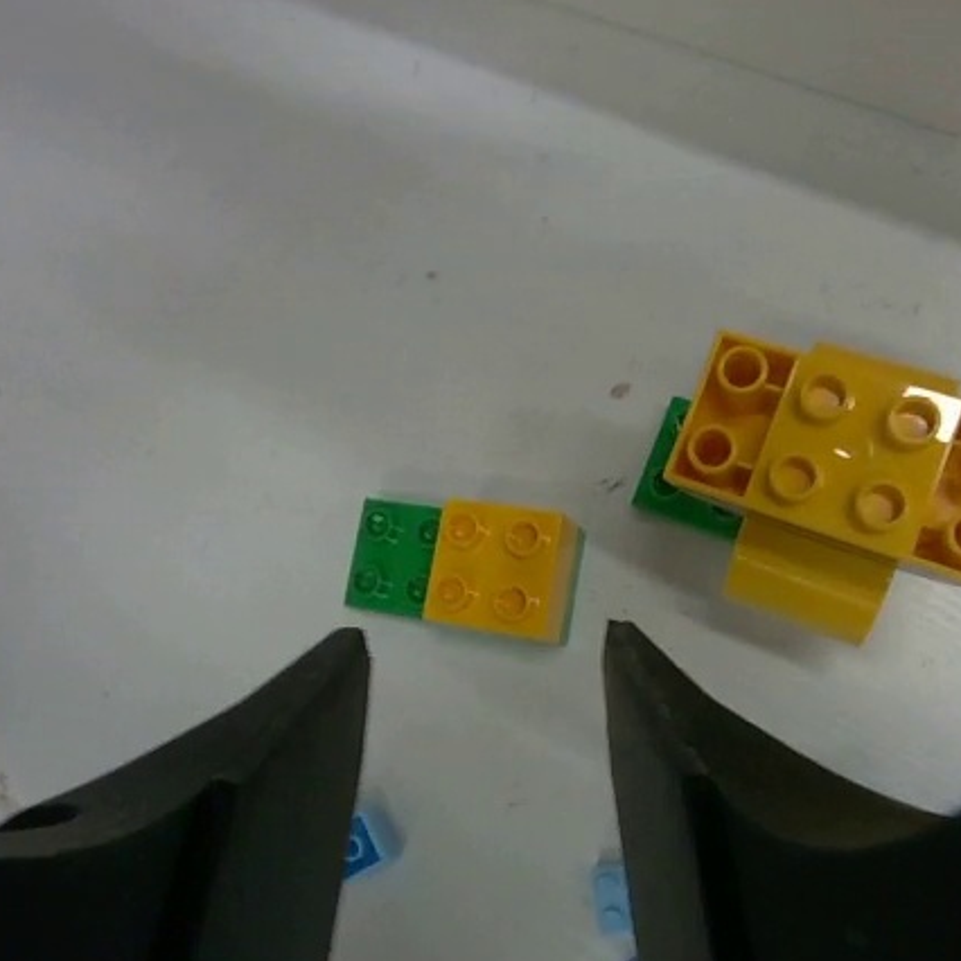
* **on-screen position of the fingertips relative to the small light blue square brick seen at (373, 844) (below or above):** above
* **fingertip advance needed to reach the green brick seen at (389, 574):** 6.8 cm
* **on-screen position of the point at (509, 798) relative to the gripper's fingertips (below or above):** below
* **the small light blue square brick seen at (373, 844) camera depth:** 23.3 cm
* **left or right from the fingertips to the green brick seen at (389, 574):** left
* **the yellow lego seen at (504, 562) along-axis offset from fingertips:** 5.3 cm
